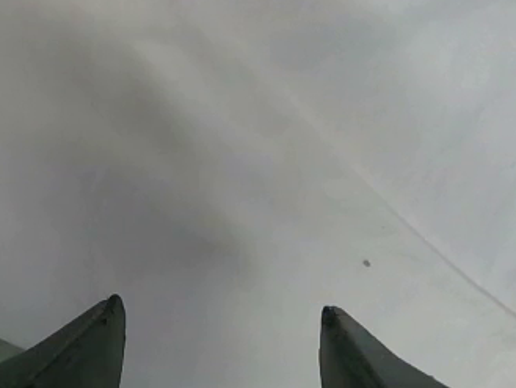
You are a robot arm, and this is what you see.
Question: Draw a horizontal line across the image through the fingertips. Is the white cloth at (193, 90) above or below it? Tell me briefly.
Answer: In the image, the white cloth at (193, 90) is above the fingertips.

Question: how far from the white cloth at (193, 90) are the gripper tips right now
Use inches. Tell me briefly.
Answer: 3.4 in in a straight line.

